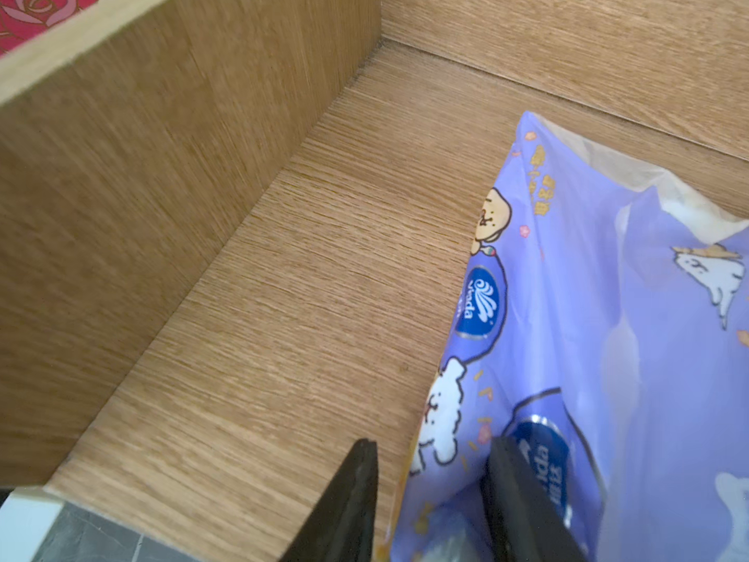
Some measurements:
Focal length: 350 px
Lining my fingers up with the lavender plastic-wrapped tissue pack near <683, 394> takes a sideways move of 3 in to the right.
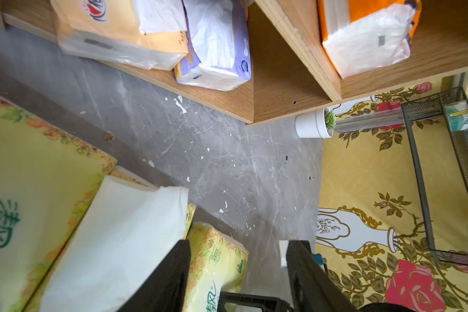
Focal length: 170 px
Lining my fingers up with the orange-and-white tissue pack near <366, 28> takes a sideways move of 5 in to the right.
